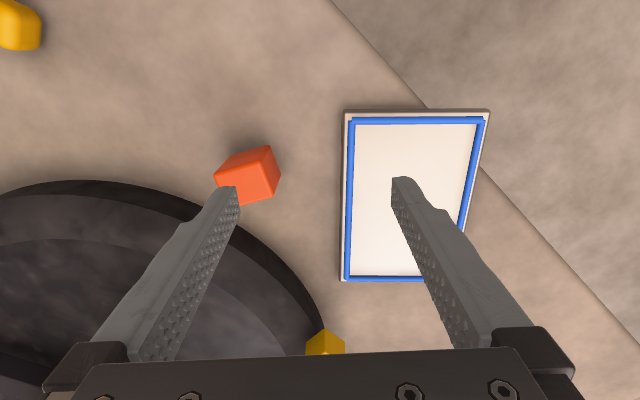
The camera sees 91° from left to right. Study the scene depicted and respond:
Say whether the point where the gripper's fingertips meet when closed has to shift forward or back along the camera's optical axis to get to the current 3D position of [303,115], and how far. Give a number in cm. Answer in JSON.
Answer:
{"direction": "forward", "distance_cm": 16.5}

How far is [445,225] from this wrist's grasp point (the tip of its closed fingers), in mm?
72

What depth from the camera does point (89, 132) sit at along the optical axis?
0.346 meters

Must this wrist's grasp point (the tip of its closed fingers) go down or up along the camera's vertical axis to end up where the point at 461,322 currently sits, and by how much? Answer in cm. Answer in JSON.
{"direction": "down", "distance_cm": 3.4}

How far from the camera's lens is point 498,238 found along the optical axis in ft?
1.290

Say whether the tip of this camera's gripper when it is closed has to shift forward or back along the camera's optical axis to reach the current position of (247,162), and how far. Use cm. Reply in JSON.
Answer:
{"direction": "forward", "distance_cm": 13.1}

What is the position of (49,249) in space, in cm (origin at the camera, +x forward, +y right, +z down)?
(34.9, -29.7, 5.4)

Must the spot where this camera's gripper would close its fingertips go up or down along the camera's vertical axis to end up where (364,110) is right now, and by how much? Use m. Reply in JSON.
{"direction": "up", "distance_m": 0.088}

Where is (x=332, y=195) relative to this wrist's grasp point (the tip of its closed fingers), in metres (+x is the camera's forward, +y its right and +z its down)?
(0.204, 0.018, -0.003)

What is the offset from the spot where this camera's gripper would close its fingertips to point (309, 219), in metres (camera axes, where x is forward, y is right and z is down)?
(0.219, -0.010, 0.026)

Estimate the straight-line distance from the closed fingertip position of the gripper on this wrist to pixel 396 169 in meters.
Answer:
0.198

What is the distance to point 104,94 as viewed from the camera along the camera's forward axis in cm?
32.8

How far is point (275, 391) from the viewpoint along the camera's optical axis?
0.178 feet

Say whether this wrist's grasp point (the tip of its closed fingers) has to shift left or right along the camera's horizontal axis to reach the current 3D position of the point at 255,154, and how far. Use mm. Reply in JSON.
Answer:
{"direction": "left", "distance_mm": 62}

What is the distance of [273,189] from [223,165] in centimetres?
5.7

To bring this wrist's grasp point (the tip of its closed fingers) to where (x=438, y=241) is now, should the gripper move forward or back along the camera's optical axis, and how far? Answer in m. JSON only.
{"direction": "back", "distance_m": 0.060}

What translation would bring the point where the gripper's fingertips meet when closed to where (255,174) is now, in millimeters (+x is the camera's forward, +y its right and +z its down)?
(131, -58, -22)

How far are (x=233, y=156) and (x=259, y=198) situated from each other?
0.065 m

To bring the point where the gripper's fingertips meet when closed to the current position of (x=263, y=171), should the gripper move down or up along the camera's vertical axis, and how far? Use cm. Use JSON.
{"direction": "up", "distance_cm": 2.5}

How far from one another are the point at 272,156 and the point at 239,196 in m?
0.060
